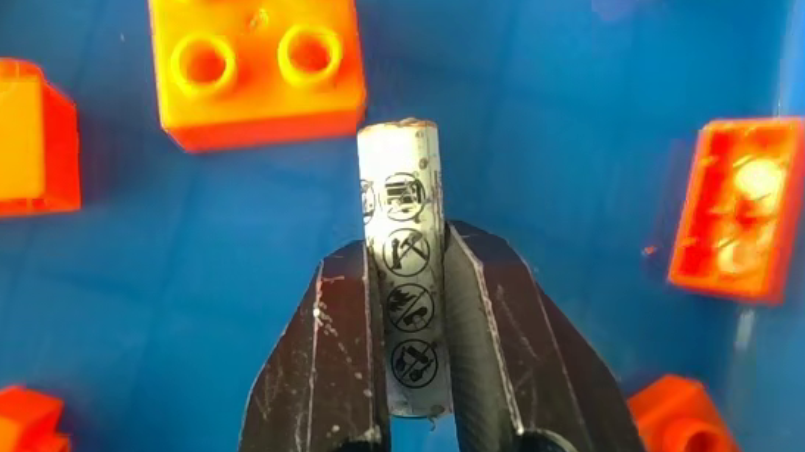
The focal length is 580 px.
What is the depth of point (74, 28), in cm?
10.7
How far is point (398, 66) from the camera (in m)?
0.110
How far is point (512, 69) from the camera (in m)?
0.112
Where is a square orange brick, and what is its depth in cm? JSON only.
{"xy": [256, 9], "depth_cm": 9.0}
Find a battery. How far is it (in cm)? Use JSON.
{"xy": [403, 314], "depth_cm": 9.5}
